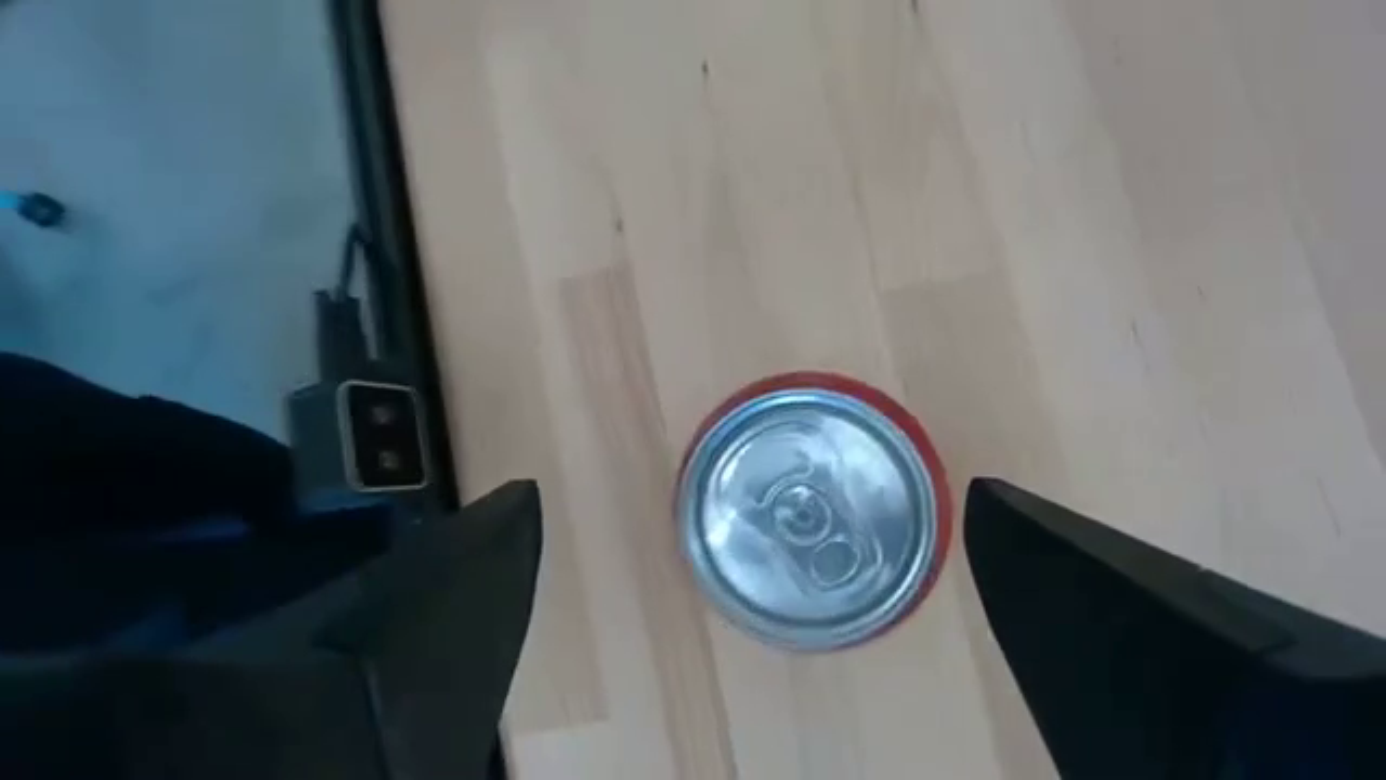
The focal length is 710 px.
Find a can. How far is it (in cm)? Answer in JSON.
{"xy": [811, 501], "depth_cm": 14.9}
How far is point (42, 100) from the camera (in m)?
1.319
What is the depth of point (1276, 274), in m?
0.242
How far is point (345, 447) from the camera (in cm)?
25.4
